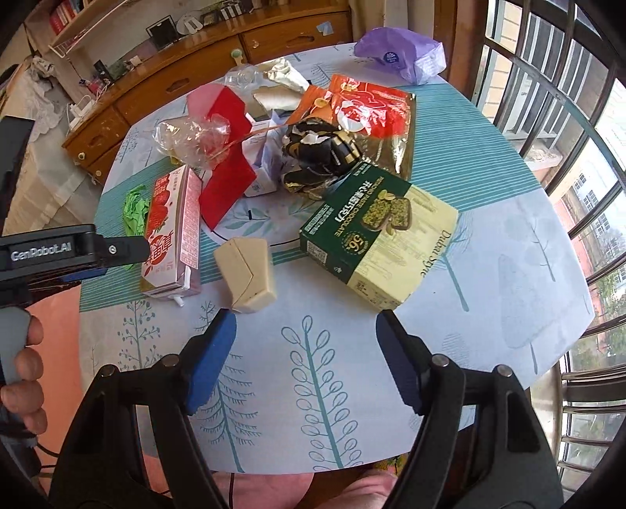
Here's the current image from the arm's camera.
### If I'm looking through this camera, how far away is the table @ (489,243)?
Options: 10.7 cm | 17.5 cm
17.5 cm

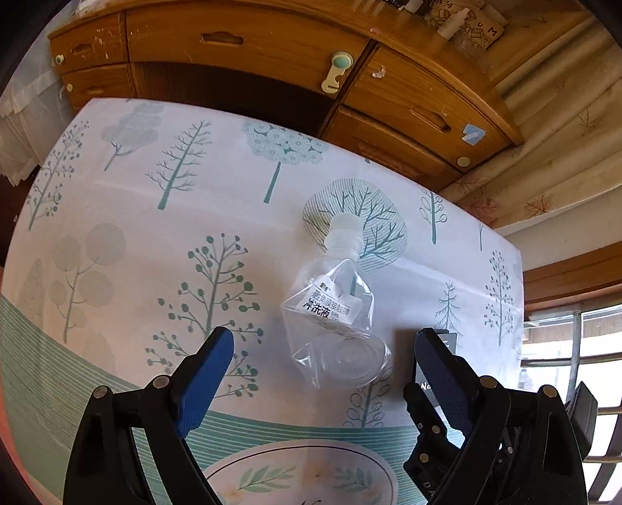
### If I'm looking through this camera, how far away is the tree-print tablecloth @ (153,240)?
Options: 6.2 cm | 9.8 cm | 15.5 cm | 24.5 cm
15.5 cm

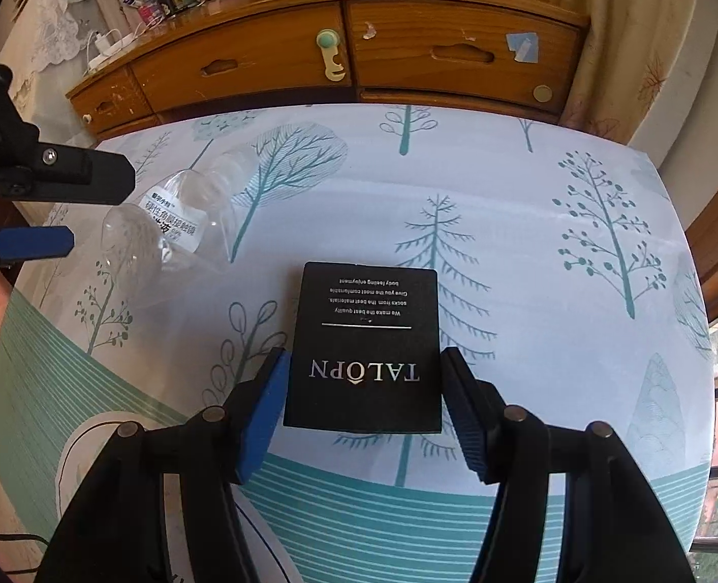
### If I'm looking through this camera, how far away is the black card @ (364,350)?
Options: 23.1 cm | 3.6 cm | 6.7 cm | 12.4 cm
12.4 cm

